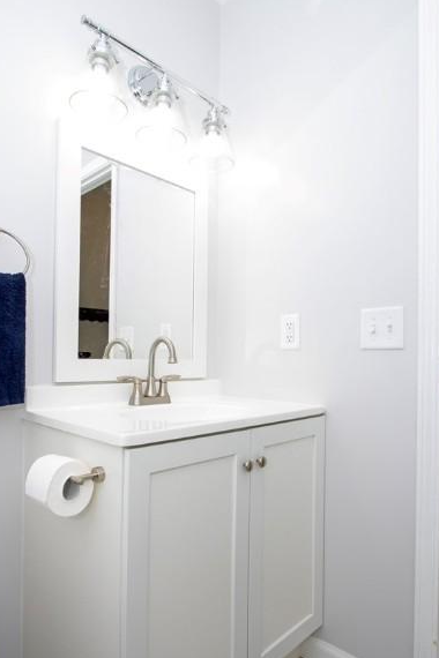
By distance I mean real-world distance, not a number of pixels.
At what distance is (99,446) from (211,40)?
5.75 ft

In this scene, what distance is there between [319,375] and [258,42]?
132 centimetres

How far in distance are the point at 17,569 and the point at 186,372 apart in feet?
2.80

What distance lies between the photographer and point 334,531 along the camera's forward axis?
1.39 metres

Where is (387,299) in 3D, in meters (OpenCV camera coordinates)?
(0.50, -0.09, 1.32)

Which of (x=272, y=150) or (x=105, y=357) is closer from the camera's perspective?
(x=105, y=357)

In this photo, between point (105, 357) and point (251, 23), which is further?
point (251, 23)

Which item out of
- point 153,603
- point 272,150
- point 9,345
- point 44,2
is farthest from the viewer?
point 272,150

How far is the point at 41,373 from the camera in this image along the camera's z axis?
1.22 meters

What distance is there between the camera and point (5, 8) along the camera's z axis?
118cm

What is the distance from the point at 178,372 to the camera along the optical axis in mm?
1634

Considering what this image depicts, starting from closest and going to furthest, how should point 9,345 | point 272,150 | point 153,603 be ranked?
point 153,603 → point 9,345 → point 272,150

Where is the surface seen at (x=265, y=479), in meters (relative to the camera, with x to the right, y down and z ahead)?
(0.12, 0.42, 1.17)

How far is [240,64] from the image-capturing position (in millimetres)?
1777

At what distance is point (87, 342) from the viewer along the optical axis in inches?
52.3

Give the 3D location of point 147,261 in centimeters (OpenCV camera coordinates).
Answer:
(-27, -25, 156)

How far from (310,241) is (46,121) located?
0.92 m

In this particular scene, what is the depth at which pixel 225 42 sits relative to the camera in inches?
72.7

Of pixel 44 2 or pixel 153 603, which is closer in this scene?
pixel 153 603

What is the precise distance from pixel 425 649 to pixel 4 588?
117 centimetres

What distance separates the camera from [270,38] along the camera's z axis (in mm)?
1679

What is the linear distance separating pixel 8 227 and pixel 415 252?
1161 millimetres

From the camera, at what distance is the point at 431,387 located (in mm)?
1205
